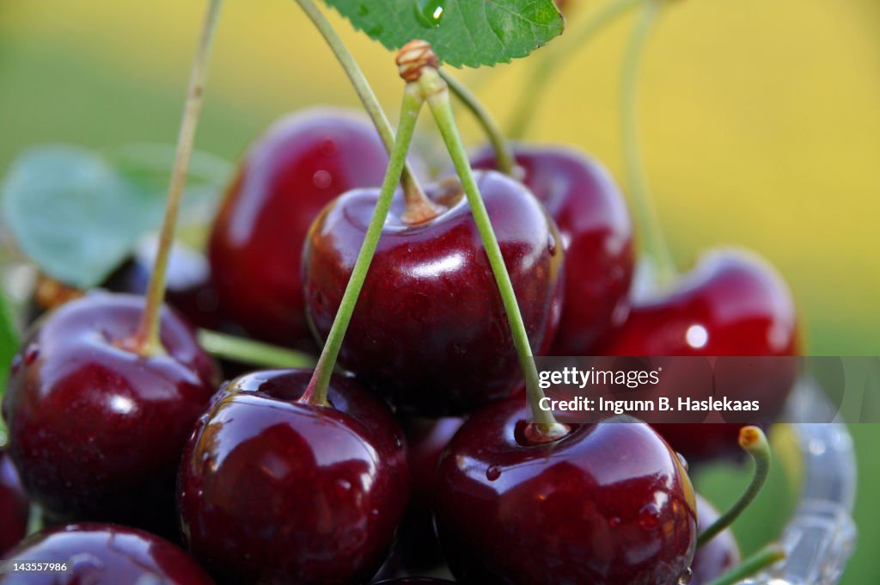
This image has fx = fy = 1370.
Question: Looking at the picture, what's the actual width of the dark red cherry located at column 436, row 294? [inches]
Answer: 1.0 inches.

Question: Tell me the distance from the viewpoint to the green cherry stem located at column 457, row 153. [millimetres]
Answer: 129 millimetres.

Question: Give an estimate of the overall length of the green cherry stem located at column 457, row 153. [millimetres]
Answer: 39 millimetres.

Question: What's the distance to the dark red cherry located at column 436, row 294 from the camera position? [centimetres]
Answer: 13.0 centimetres.

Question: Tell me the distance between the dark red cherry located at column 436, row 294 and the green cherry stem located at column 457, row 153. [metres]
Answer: 0.013 metres.

